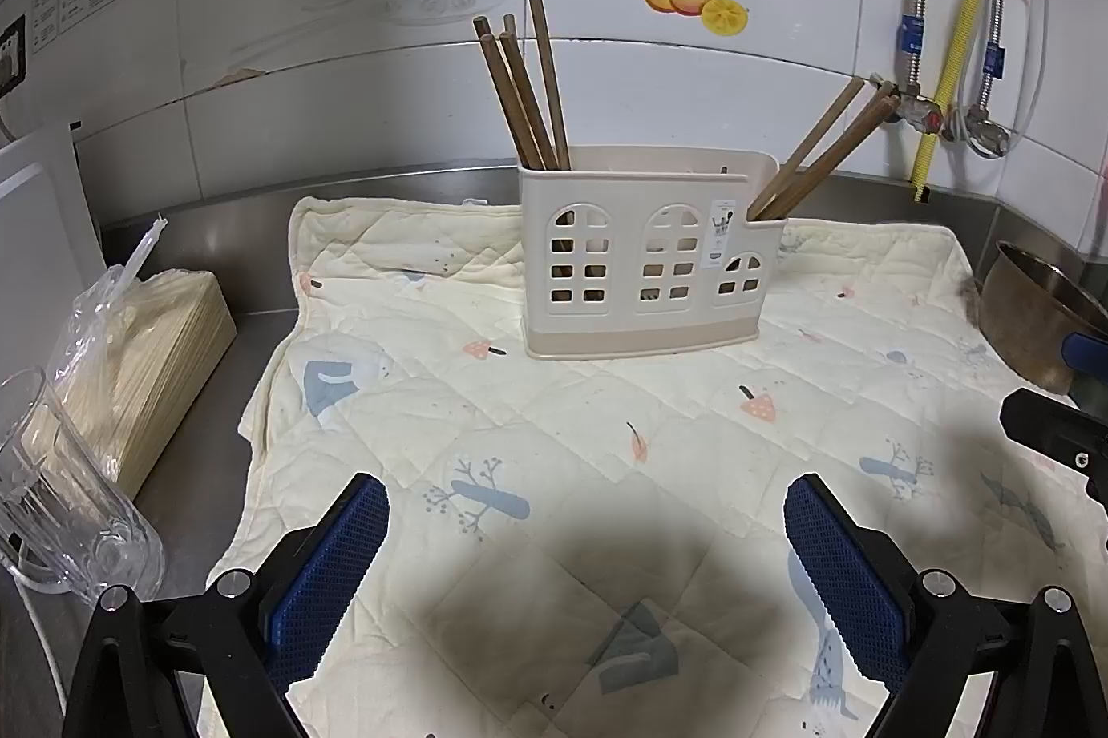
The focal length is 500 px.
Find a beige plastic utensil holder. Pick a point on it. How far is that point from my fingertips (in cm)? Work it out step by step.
Where the fingertips would meet: at (585, 468), depth ≈ 13.1 cm
Beige plastic utensil holder: at (645, 256), depth ≈ 32.6 cm
Forward = object depth − fingertip depth = 32.6 − 13.1 = 19.5 cm
Right of the fingertips ≈ 4.0 cm
Down from the fingertips ≈ -9.0 cm
Straight-line distance = √(forward² + right² + down²) = √(19.5² + 4.0² + (-9.0)²) = 21.8 cm
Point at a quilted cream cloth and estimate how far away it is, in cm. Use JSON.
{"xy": [588, 651], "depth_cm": 19.1}
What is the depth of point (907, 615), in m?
0.06
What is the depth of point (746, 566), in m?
0.23
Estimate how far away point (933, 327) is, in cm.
42.3
